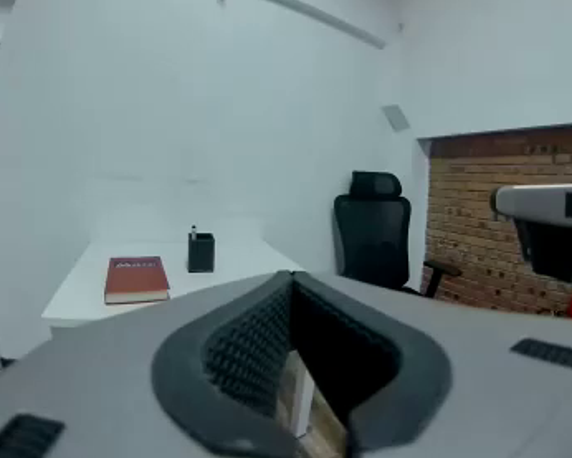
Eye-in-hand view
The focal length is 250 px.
depth of pixel x=156, y=161
I need it in inches.
=> 38.0 inches
I want to know how far pixel x=247, y=257 is from the camera. I need it in inches.
=> 40.8 inches
For this photo, is pixel x=486, y=100 or pixel x=381, y=45 closer to the camera?
=> pixel x=486, y=100
I want to know how far pixel x=381, y=45 is from pixel x=156, y=100. I need it in inches.
=> 61.4 inches
How far does pixel x=364, y=273 lie from the point of view of this shot? I need it in inches.
=> 56.0 inches
How long would a straight line from pixel x=486, y=100 to pixel x=247, y=257 be? I need it in inches.
=> 60.0 inches
Quick check: how far is pixel x=364, y=273 from pixel x=491, y=60? I need it in inches.
=> 57.0 inches
What's the range from the camera to pixel x=491, y=60? I need it in inches.
=> 37.5 inches
